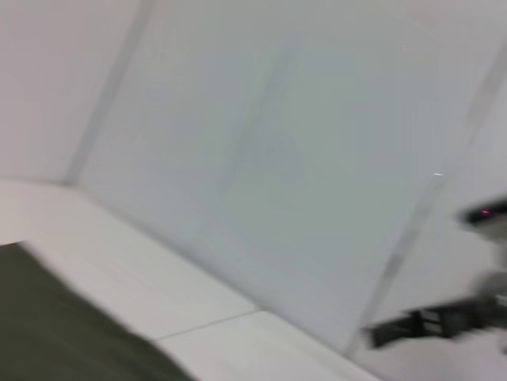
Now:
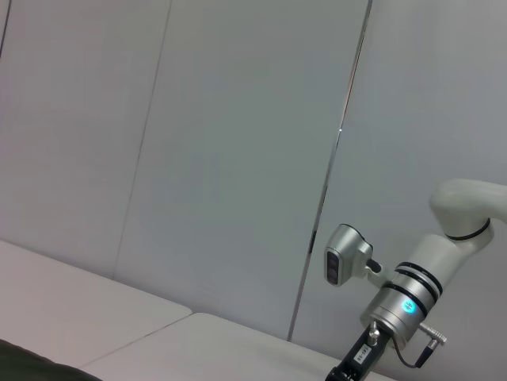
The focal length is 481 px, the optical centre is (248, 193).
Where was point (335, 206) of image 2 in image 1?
[427, 237]
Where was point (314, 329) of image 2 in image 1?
[379, 357]
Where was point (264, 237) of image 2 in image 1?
[344, 252]
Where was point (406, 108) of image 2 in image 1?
out of view
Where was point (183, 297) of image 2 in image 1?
[252, 292]
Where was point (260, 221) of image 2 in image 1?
[344, 236]
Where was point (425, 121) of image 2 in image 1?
out of view
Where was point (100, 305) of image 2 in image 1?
[176, 283]
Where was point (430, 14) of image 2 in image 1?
out of view
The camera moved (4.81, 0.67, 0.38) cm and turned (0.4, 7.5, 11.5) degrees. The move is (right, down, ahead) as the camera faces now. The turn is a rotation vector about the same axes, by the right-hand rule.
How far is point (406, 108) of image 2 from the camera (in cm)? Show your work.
Same point in image 1: out of view, so can't triangulate
Depth by eye ≈ 78.0 cm
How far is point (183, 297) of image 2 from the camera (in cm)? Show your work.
Same point in image 1: (252, 292)
Lens distortion: small
Without the rotation = (252, 292) rotated by (-0.4, -7.5, -11.5) degrees = (209, 299)
Disparity in x = 209 - 183 = 26 px
Pixels from centre = 209 - 248 = -39 px
Depth = (focal length · move right - pixels from centre · move ahead) / disparity = (481 · 4.81 - (-39) · 0.38) / 26 = (2313.61 - (-14.82)) / 26 = 2328.43 / 26 = 89.6 cm
